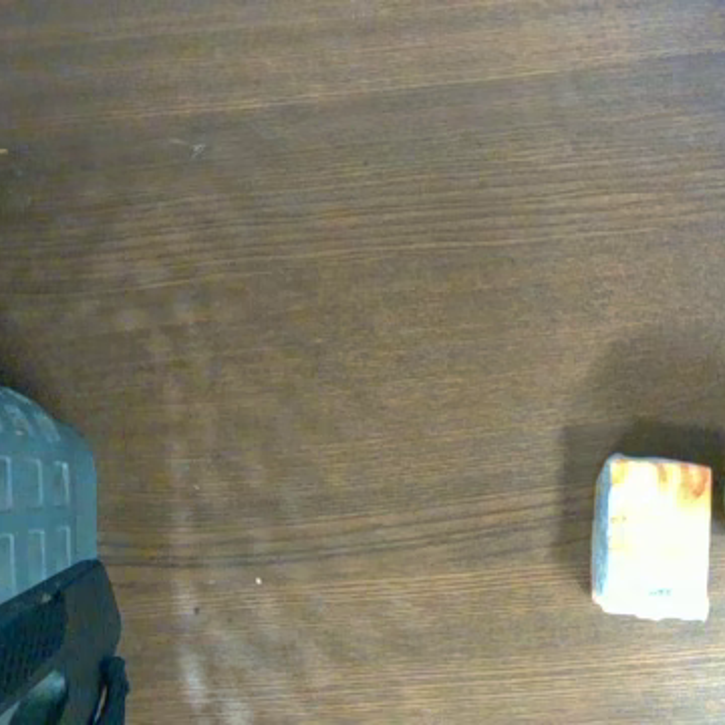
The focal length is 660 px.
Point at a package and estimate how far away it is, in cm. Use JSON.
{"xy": [651, 542], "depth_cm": 31.6}
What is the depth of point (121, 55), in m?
0.412
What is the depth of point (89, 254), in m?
0.390
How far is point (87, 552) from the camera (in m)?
0.349
